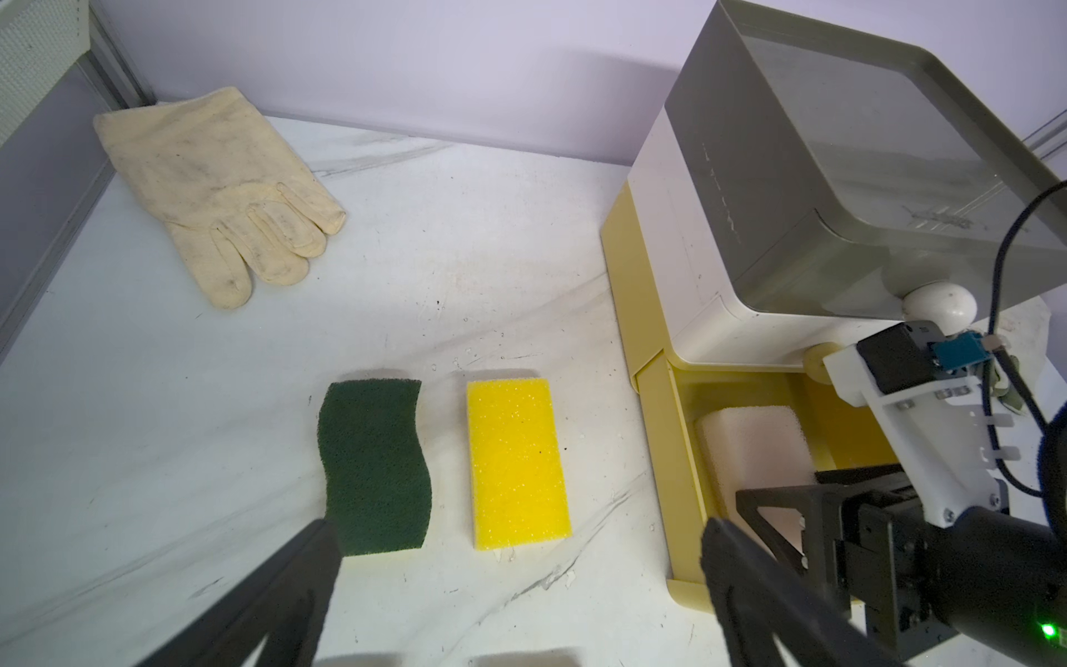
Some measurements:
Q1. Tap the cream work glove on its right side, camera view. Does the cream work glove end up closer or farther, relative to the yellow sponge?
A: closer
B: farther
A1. B

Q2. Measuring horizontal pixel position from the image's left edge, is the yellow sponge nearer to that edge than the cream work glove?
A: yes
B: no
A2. B

